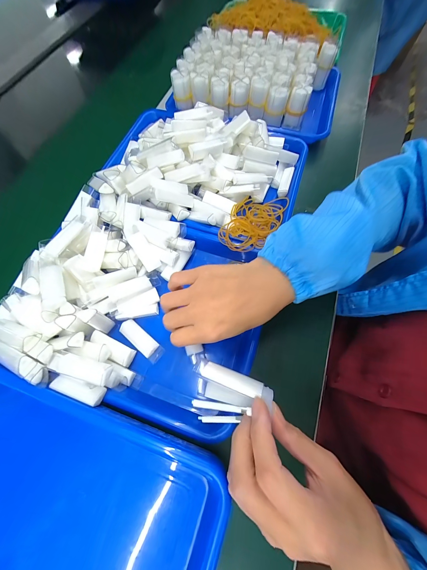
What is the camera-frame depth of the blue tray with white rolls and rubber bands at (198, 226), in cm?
37.5
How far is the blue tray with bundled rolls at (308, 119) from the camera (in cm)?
46.9
